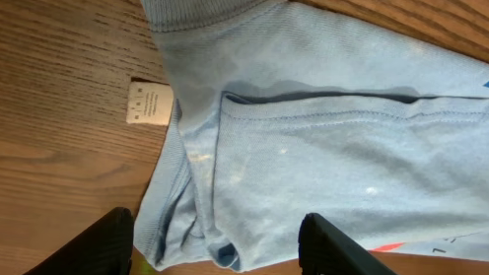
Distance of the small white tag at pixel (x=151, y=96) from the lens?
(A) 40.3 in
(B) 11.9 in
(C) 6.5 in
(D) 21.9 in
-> C
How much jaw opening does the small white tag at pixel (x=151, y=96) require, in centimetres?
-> 2.2 cm
